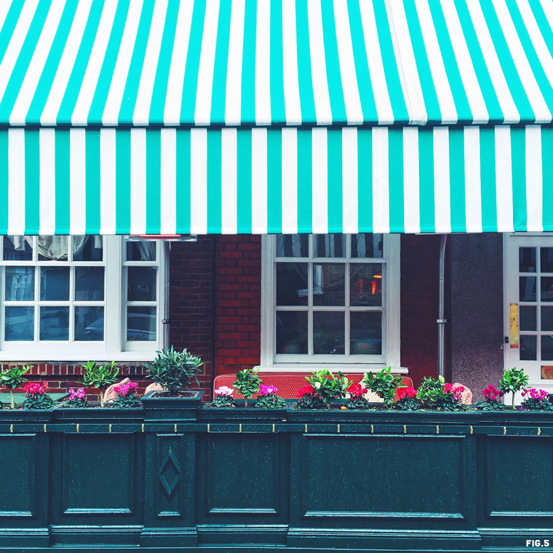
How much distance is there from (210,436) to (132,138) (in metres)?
2.38

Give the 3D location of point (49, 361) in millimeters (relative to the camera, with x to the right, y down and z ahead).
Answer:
(-2686, 1010, 6004)

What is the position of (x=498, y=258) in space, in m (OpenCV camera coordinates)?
(2.68, -0.21, 6.12)

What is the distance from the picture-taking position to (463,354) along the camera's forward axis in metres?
6.07

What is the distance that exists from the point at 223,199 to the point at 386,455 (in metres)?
2.37

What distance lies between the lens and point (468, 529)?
3.97 m

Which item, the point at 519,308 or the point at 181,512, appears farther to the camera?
the point at 519,308

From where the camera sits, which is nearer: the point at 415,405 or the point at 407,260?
the point at 415,405

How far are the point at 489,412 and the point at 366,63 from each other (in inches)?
119

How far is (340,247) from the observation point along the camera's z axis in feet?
20.6

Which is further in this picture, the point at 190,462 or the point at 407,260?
the point at 407,260

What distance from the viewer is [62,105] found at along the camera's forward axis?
3.85 metres

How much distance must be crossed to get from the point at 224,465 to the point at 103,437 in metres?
0.98

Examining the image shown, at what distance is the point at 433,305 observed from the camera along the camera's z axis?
20.0ft

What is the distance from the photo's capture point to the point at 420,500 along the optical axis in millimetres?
3992

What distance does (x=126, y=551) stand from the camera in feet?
13.1

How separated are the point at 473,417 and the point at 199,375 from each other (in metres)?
3.30

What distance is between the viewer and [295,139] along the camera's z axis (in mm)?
3779

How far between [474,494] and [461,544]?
1.31 feet

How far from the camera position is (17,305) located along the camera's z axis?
241 inches

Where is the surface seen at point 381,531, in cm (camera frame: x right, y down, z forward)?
(82, 200, 398)
